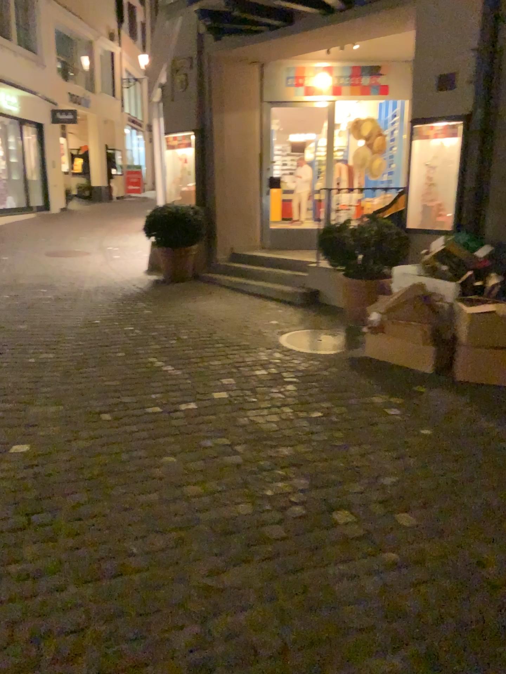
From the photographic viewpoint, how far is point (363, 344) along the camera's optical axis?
4543 mm

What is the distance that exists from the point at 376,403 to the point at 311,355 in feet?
3.26

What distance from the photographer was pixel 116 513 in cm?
235

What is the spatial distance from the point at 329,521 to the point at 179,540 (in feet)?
2.06

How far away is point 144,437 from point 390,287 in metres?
2.71

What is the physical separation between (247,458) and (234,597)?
996mm

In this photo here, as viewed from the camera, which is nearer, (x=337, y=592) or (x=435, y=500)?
(x=337, y=592)

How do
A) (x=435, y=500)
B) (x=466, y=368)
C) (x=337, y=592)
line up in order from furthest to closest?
(x=466, y=368) → (x=435, y=500) → (x=337, y=592)

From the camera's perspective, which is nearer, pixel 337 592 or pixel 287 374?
pixel 337 592

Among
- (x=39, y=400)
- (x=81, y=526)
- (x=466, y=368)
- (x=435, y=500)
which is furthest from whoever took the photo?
(x=466, y=368)

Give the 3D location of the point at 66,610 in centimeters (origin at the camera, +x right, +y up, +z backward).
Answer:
(-60, -92, -182)

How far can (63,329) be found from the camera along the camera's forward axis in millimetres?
4992

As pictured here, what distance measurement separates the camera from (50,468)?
8.84 ft

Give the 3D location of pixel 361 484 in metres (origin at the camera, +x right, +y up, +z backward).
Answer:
(0.51, -0.73, -2.64)

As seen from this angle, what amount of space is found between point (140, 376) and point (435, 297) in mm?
2290

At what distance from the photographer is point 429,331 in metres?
4.23

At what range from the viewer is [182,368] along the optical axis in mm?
4121

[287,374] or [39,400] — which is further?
[287,374]

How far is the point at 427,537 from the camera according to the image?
7.45ft

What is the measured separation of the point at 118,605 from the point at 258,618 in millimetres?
462

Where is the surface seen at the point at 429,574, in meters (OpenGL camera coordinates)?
(0.65, -0.90, -2.06)

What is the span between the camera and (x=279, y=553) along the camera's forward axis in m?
2.14

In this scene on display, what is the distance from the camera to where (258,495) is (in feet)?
8.30
